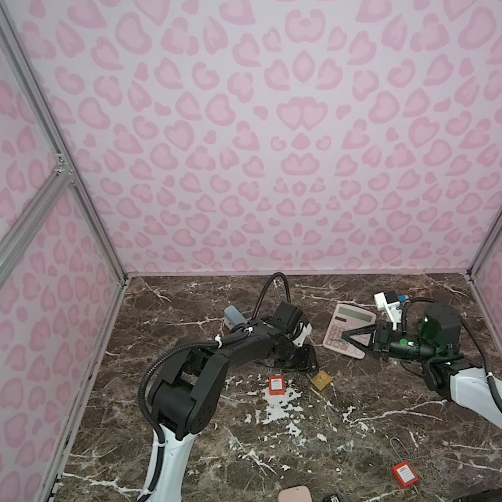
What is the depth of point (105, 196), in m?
1.04
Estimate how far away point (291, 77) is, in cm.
83.4
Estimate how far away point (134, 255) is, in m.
1.20
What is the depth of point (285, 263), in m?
1.24
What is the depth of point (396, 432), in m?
0.89
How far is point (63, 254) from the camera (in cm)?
96.8
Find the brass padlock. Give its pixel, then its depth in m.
(321, 379), 0.968 m
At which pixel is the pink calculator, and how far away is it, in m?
(346, 318), 1.080 m
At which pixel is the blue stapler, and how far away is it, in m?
(233, 317), 1.044 m
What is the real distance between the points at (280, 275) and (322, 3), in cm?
55.5
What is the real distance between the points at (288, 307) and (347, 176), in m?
0.43
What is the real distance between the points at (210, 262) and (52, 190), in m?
0.49
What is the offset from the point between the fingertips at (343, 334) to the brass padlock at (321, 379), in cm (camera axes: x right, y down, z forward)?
-2.9, 13.2, 16.5
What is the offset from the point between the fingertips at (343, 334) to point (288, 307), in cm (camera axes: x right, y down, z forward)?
-11.8, -5.8, 3.3
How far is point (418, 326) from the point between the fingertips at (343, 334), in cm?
15.2
